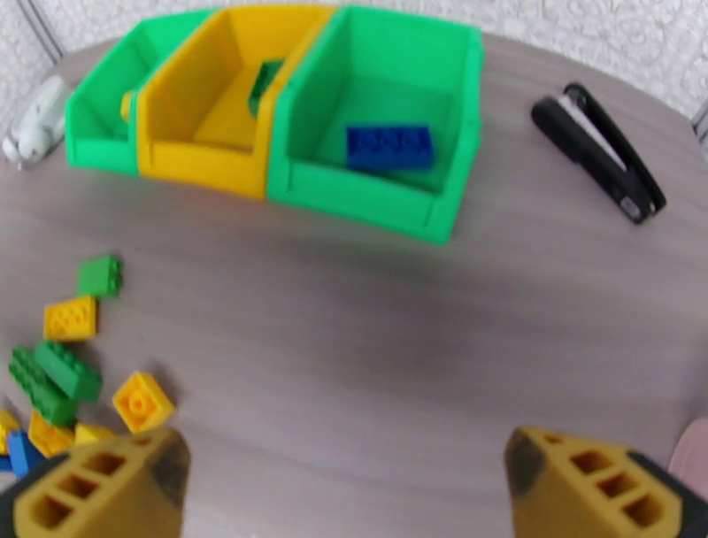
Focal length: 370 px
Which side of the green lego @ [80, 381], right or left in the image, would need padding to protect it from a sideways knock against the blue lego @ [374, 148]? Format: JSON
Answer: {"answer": "right"}
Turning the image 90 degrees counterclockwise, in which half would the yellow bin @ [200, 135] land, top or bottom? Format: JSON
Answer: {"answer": "bottom"}
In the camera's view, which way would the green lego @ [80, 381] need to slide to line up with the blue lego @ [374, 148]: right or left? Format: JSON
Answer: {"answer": "right"}
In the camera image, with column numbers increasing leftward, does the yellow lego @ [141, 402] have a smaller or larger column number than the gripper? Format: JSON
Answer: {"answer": "larger"}
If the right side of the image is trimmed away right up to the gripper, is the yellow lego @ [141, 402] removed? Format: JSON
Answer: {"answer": "no"}
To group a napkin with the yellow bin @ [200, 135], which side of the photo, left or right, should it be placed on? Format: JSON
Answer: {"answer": "left"}
